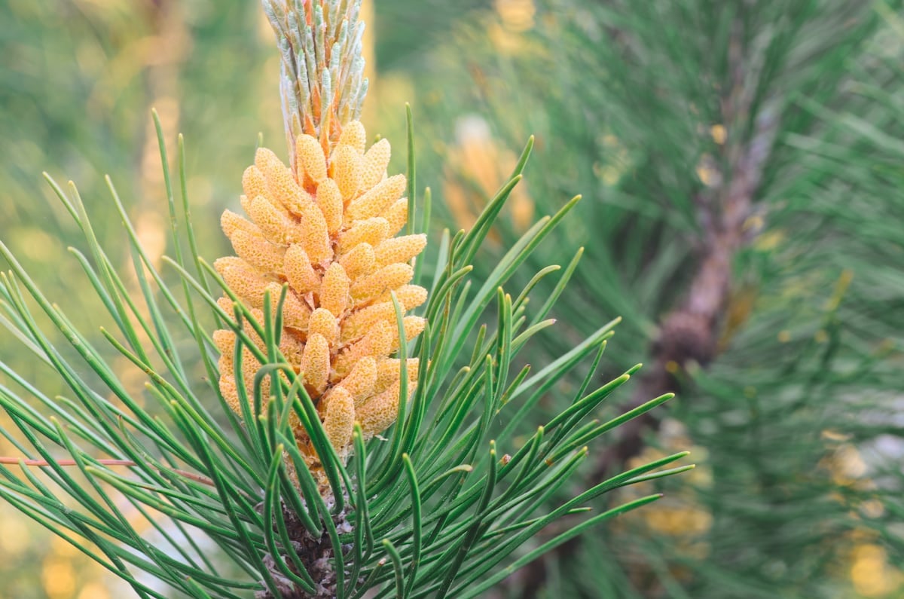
Set the gripper width for the pine male pollen cone @ (327,282): how wide is it? (in m) Roughly is fine. Answer: 0.03
The pine male pollen cone @ (327,282) — how long is it? (in m) Roughly is fine. Answer: 0.05
